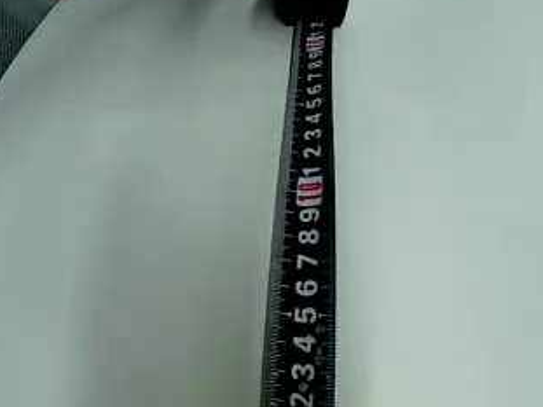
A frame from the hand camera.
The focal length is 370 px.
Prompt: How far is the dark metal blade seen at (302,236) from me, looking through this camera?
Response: 13.7 centimetres from the camera.

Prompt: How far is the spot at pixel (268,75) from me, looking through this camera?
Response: 20.2 centimetres from the camera.

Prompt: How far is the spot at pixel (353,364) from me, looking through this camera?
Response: 12.8 centimetres from the camera.

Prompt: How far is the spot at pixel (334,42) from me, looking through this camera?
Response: 21.1 centimetres from the camera.

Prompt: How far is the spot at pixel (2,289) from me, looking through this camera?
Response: 16.0 centimetres from the camera.

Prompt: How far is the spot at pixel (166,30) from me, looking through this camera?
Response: 23.8 centimetres from the camera.

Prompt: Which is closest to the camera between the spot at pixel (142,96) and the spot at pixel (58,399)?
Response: The nearer one is the spot at pixel (58,399).

